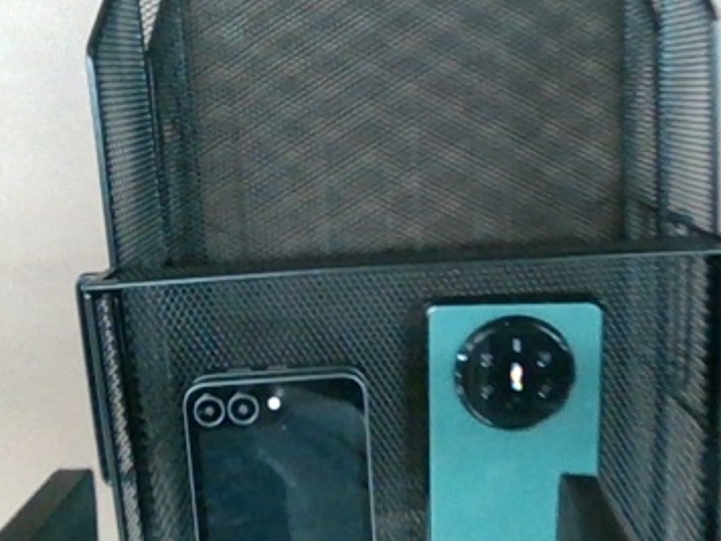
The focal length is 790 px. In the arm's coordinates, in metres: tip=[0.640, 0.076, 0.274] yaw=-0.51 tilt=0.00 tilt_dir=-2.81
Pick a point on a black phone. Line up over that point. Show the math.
Black phone: pixel (276, 471)
Spot straight below the gripper: (356, 313)
Gap right in the picture ≈ -0.033 m
Gap up in the picture ≈ -0.061 m
Picture right, in the arm's axes = (cos(yaw), sin(yaw)) = (cos(-0.51), sin(-0.51)) = (0.873, -0.488)
Picture up, in the arm's axes = (-sin(yaw), cos(yaw)) = (0.488, 0.873)
Move = gap right * picture right + gap up * picture up = -0.033 * (0.873, -0.488) + (-0.061) * (0.488, 0.873) = (-0.059, -0.037) m
Goal = tip + move = (0.640, 0.076) + (-0.059, -0.037) = (0.581, 0.039) m
Distance to move = sqrt((-0.059)^2 + (-0.037)^2) = 0.070 m
Lined up to begin with (within 0.02 m)? 0.070 >= 0.02, so no
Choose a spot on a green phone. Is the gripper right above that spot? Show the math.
Green phone: pixel (515, 479)
Spot straight below the gripper: (356, 313)
Gap right in the picture ≈ 0.063 m
Gap up in the picture ≈ -0.067 m
Picture right, in the arm's axes = (cos(yaw), sin(yaw)) = (cos(-0.51), sin(-0.51)) = (0.873, -0.488)
Picture up, in the arm's axes = (-sin(yaw), cos(yaw)) = (0.488, 0.873)
Move = gap right * picture right + gap up * picture up = 0.063 * (0.873, -0.488) + (-0.067) * (0.488, 0.873) = (0.022, -0.089) m
Goal = tip + move = (0.640, 0.076) + (0.022, -0.089) = (0.662, -0.013) m
Distance to move = sqrt(0.022^2 + (-0.089)^2) = 0.092 m
Lined up (within 0.02 m)? 0.092 >= 0.02, so no
